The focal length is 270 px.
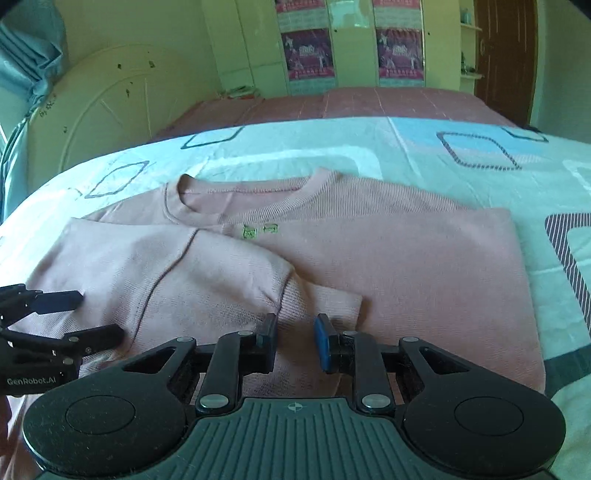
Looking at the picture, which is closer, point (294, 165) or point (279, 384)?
point (279, 384)

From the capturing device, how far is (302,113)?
4.371 feet

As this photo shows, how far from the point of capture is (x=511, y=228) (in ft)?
0.583

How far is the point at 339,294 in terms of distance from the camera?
17.0 centimetres

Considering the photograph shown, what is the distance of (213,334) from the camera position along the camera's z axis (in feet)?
0.538

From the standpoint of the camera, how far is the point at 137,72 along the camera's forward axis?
105.8 centimetres

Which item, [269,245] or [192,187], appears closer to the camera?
[269,245]

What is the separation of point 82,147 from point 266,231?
1.160 m

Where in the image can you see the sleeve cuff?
[325, 307]

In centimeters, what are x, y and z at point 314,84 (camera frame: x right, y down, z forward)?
(15.5, -143.4, 199.5)

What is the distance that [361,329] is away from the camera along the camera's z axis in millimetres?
154

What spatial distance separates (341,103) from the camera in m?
1.249

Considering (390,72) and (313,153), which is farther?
(390,72)

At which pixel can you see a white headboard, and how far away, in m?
(103, 111), 0.911 m

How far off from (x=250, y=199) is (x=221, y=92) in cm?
235.5

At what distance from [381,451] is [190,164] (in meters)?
0.410

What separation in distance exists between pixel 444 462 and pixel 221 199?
0.284 meters

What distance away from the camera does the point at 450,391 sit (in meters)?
0.055

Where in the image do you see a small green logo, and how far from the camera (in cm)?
(249, 232), 22.9 cm

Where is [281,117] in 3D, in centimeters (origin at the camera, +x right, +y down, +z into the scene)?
(-8.0, -72.8, 133.1)
